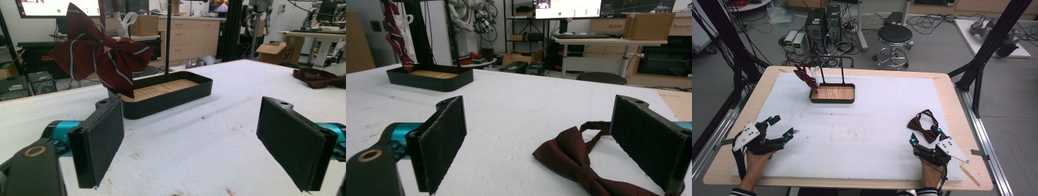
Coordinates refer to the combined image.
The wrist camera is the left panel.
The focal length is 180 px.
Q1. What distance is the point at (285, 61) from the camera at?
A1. 220.6 cm

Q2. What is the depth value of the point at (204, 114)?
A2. 29.8 cm

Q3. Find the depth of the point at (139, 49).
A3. 25.7 cm

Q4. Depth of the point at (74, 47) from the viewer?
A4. 25.7 cm

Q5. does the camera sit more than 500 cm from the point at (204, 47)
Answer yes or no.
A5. no

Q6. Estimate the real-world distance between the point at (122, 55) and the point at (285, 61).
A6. 246.9 cm

